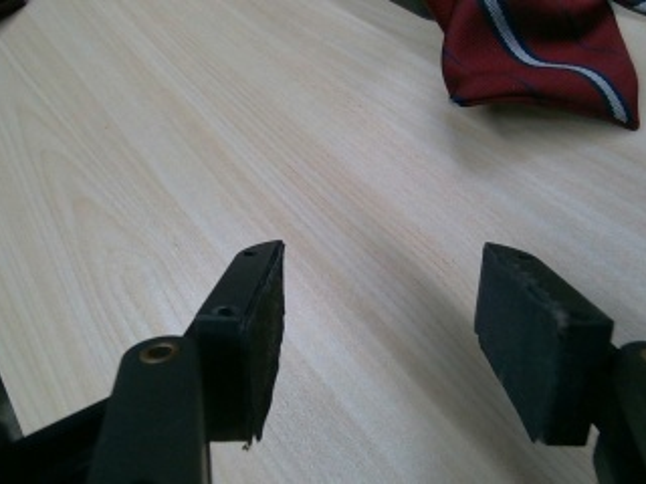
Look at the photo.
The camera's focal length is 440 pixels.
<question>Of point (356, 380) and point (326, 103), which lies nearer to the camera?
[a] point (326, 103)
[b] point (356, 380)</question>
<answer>[b] point (356, 380)</answer>
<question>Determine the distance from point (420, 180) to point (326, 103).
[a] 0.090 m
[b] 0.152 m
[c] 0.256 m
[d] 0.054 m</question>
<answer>[d] 0.054 m</answer>
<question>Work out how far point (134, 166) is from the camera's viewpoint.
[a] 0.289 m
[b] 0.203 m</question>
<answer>[b] 0.203 m</answer>
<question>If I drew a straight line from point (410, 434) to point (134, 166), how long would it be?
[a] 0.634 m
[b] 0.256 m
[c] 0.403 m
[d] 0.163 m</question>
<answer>[d] 0.163 m</answer>
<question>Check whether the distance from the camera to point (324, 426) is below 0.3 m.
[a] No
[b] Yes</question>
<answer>[b] Yes</answer>
